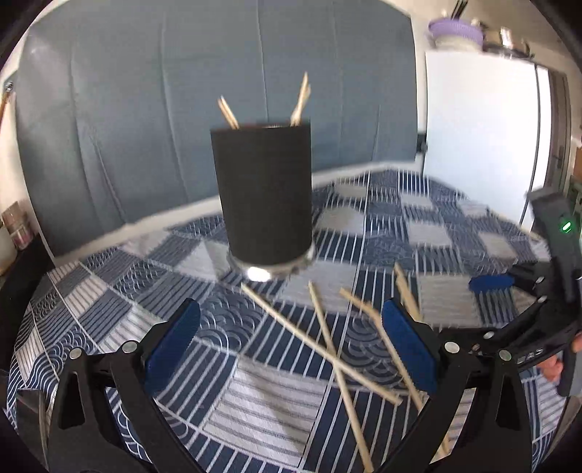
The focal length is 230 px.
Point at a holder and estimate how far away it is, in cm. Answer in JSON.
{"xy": [263, 193], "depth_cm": 20.8}
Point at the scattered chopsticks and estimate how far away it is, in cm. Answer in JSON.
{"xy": [326, 334], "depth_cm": 18.0}
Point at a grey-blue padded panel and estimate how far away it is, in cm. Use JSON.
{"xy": [145, 108], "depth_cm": 30.1}
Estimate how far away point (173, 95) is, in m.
0.316
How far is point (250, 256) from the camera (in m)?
0.247
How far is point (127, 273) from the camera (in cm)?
25.8
